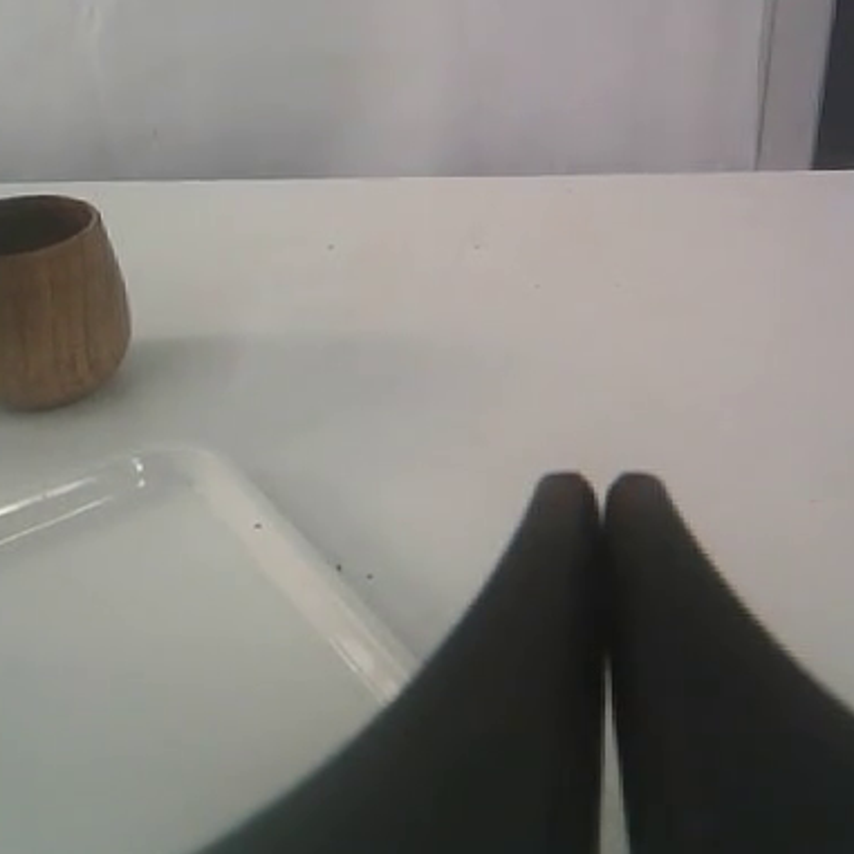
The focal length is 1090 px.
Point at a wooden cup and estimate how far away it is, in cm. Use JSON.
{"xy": [25, 281], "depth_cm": 44.4}
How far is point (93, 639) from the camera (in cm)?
35.4
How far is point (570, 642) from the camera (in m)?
0.08
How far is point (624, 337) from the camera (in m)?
0.54
